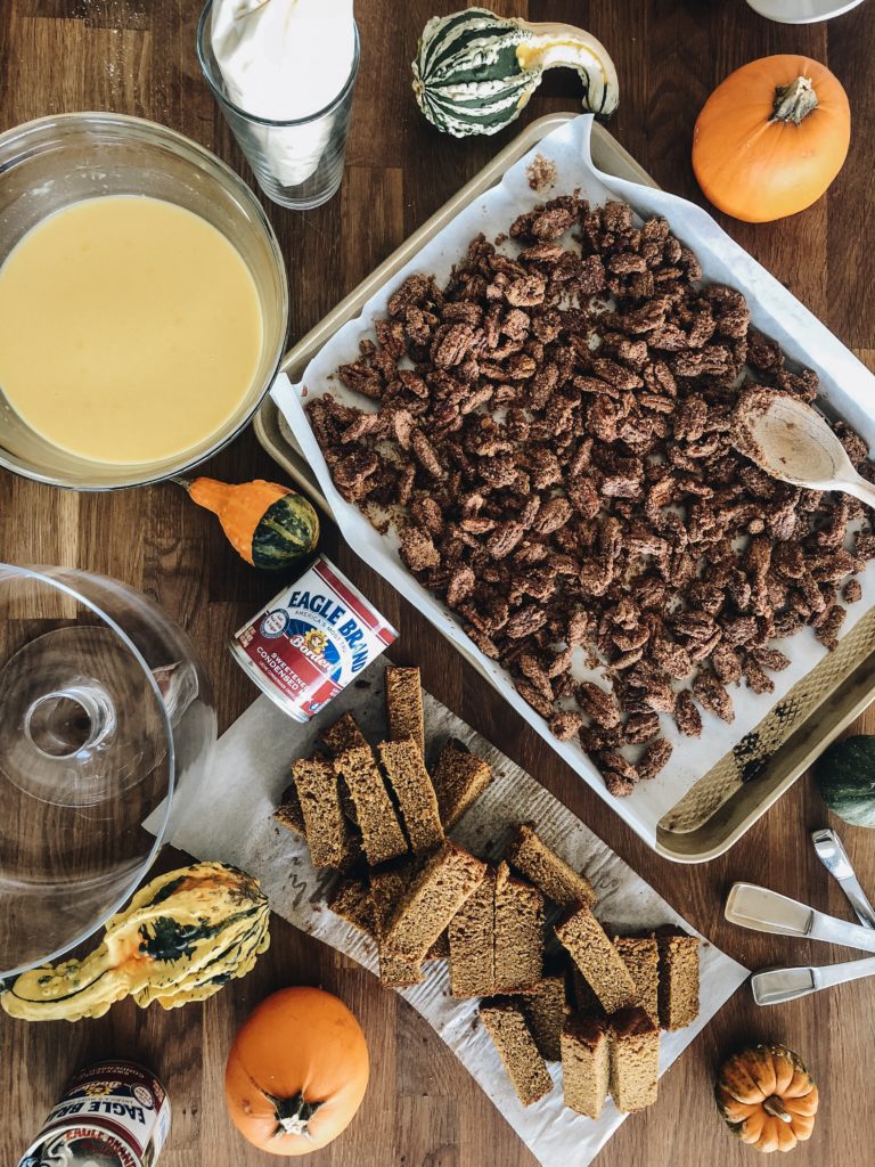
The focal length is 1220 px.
Please, the length of the yellow and green gourd near (501,68)? No need to be exact. 13 cm
Hey, how wide's the yellow and green gourd near (501,68)? No need to be exact. 7 cm
open gripper how much for the sliced pumpkin bread near (517,933)? No need to be exact. 3 cm
For a 7 cm opening, is the orange pumpkin near (771,138) narrow enough? no
